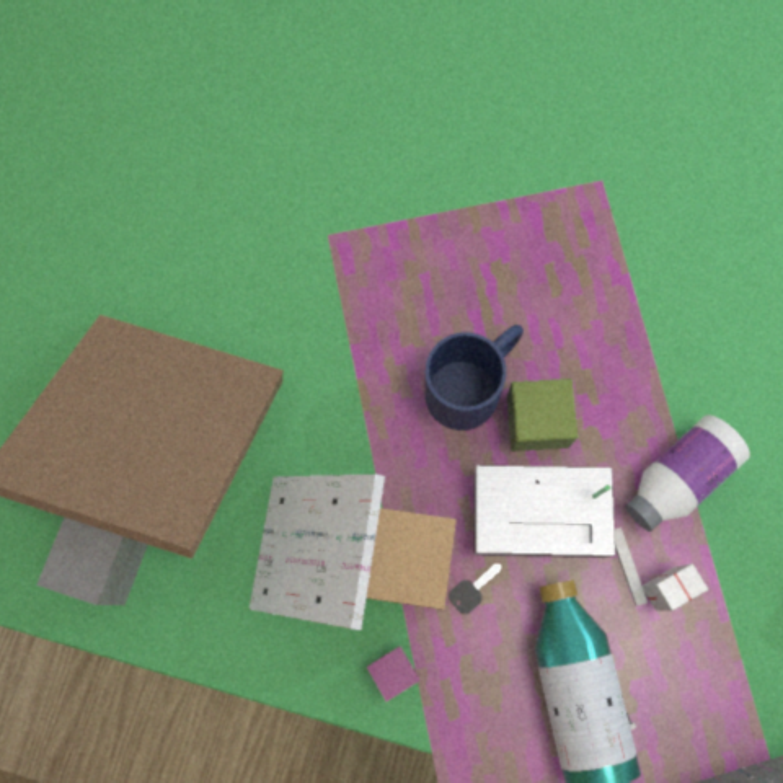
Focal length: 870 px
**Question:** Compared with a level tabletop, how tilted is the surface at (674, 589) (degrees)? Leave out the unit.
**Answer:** 1

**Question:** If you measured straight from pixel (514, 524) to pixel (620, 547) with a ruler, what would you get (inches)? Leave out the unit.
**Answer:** 4

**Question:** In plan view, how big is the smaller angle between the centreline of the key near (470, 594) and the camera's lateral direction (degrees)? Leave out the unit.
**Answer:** 41

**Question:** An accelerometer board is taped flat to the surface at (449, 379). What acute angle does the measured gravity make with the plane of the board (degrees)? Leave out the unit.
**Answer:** 90

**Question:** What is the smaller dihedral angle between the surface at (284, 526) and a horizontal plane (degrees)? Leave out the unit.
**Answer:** 47

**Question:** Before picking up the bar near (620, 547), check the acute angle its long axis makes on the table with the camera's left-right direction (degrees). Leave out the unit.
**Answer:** 74

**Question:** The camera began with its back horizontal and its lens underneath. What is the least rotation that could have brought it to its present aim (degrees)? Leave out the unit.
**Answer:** 14

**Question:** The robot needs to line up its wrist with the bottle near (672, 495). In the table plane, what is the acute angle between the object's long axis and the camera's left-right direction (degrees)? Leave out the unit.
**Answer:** 41

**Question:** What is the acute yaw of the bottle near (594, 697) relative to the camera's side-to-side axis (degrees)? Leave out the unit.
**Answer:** 79

